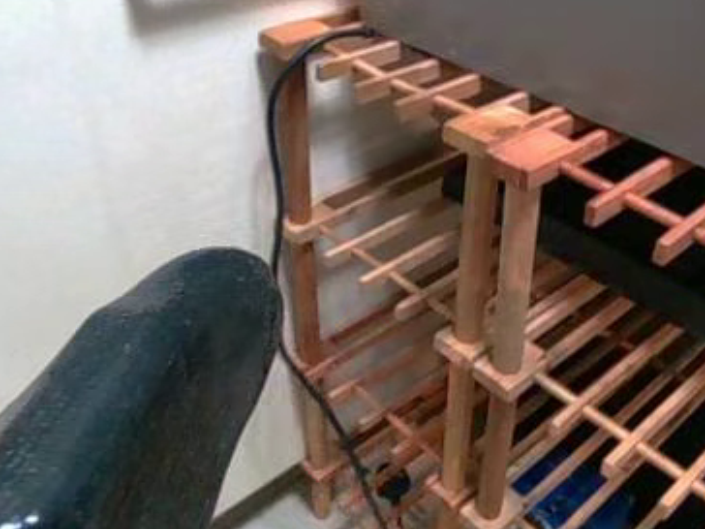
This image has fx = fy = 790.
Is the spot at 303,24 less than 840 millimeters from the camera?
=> yes
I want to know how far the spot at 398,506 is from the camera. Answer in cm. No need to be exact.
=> I'd estimate 89 centimeters.
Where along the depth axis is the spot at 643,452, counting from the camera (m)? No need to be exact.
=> 0.54 meters from the camera.
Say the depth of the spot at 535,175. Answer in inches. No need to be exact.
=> Close to 18 inches.
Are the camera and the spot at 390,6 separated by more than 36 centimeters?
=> yes
